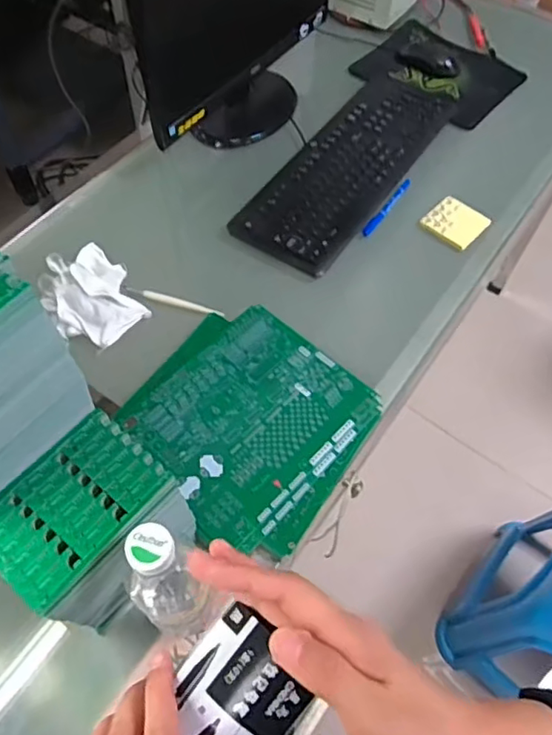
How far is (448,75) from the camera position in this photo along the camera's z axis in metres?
1.038

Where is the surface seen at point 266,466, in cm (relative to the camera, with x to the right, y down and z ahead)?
(-1.1, 10.8, 63.0)

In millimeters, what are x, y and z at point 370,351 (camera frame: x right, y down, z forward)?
(123, -22, 760)

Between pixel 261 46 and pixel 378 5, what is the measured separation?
0.321m

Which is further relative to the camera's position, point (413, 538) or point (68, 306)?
point (413, 538)

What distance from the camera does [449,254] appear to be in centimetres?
83.9

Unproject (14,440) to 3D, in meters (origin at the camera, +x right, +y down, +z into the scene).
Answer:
(-0.188, 0.052, 0.412)

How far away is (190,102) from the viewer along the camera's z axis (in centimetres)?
82.9

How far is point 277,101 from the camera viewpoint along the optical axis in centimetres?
99.2

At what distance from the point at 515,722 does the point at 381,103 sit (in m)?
0.918

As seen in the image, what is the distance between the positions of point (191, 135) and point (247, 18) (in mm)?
190

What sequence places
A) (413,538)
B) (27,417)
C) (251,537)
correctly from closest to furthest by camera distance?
(27,417), (251,537), (413,538)

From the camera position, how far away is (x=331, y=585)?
161.2cm

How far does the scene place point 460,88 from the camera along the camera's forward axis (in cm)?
102.7

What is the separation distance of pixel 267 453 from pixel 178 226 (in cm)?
48.7

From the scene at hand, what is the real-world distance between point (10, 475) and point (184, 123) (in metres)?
0.605

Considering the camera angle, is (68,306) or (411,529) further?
(411,529)

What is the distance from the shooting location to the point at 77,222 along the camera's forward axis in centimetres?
87.8

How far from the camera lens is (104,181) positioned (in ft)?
2.937

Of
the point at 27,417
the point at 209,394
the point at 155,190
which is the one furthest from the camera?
the point at 155,190

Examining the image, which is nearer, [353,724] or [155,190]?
[353,724]

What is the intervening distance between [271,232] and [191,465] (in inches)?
14.23

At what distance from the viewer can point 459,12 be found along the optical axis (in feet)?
3.706
